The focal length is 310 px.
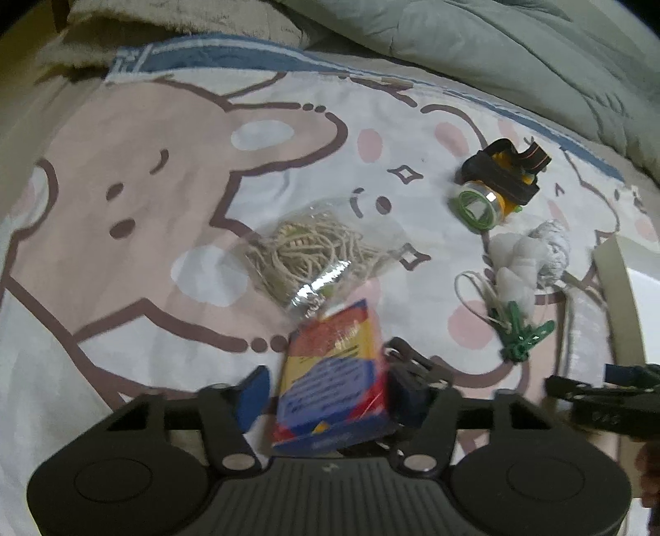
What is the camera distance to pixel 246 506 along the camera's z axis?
4.7 cm

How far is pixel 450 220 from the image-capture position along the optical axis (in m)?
0.272

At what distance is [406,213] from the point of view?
0.879ft

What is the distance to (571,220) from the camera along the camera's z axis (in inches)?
12.07

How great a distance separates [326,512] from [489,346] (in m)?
0.218

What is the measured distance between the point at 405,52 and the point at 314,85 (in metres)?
0.240

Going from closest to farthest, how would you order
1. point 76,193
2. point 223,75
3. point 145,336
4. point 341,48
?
point 145,336 < point 76,193 < point 223,75 < point 341,48

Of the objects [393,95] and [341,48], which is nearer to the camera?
[393,95]

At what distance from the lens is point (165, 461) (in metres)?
0.055

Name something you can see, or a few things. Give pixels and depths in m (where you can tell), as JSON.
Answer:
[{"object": "grey quilt", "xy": [495, 50]}, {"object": "yellow headlamp", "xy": [499, 186], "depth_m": 0.239}, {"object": "cartoon bedsheet", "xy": [124, 173], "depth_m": 0.232}]

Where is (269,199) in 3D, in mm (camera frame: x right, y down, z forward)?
(-52, -89, 255)

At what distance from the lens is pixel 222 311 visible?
0.681ft

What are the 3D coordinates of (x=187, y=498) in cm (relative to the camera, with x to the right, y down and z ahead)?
(-2.7, 3.8, 4.6)

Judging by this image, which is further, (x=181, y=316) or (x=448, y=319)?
(x=448, y=319)

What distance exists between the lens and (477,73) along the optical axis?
396mm

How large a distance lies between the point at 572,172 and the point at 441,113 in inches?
9.34

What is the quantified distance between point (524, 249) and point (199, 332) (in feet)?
0.872

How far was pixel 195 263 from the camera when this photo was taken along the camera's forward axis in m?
0.217
